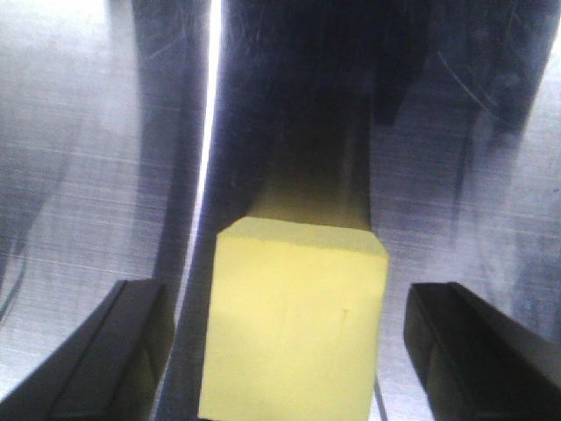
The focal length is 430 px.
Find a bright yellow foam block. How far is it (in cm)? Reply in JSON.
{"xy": [299, 287], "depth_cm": 13.6}
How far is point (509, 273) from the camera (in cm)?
19.0
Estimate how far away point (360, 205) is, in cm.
19.4
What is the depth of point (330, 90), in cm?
19.1
